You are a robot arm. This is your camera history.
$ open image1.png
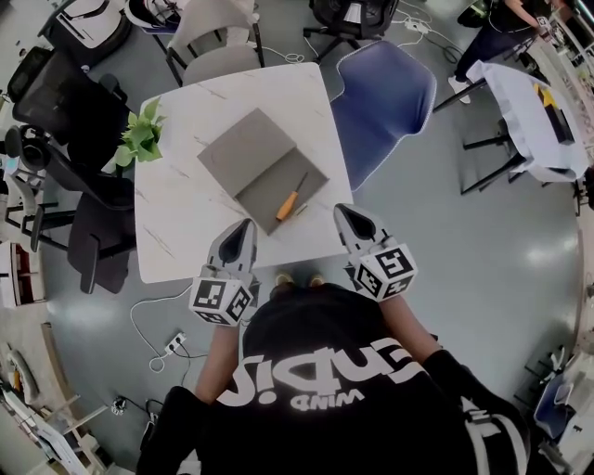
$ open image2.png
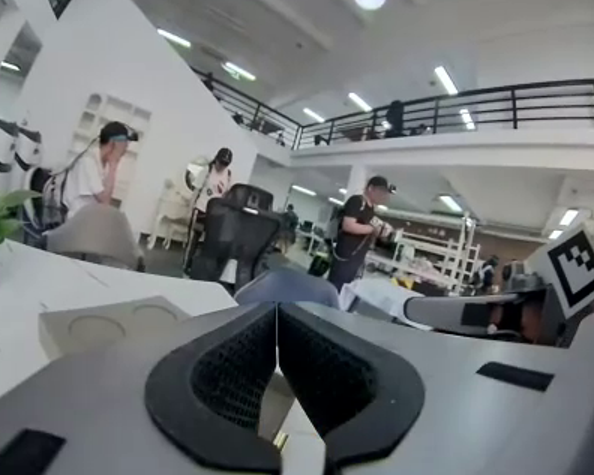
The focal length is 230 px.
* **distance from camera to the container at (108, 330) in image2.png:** 0.26 meters
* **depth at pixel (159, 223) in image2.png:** 2.95 meters
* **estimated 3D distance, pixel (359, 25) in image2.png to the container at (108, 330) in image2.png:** 6.72 meters
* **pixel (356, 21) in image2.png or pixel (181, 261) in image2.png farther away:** Pixel (356, 21) in image2.png
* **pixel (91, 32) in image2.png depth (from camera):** 1.60 meters
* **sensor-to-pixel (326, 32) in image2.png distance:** 4.42 meters
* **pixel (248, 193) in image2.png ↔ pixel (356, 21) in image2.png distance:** 5.78 meters
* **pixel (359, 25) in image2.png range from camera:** 4.04 meters
